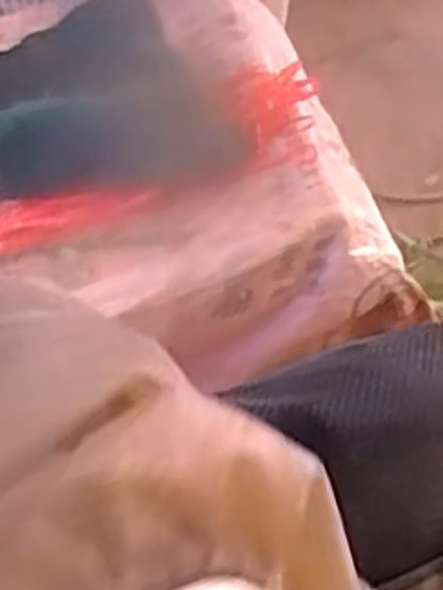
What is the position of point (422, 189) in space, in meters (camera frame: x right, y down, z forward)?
(0.217, -0.113, 1.120)

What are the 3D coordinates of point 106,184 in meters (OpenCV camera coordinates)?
(-0.097, -0.093, 0.888)

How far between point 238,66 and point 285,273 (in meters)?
0.21

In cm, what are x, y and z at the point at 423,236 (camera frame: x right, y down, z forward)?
(21.1, -6.0, 108.7)

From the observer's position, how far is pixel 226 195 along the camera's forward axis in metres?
0.89

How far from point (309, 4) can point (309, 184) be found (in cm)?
47.9

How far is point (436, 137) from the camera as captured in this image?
1166mm

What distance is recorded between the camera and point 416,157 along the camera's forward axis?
1142 mm

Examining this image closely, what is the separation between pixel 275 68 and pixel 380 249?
192 millimetres

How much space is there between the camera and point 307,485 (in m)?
0.23

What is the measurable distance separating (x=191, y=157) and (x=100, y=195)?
8.3cm

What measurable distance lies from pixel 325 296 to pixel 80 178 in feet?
0.75

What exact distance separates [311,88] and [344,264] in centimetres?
16.2

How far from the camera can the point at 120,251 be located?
0.86m

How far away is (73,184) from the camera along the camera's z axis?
88.1cm

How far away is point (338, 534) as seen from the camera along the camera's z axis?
0.24 meters

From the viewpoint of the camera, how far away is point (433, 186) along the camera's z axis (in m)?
1.12

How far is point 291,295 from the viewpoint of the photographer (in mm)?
874
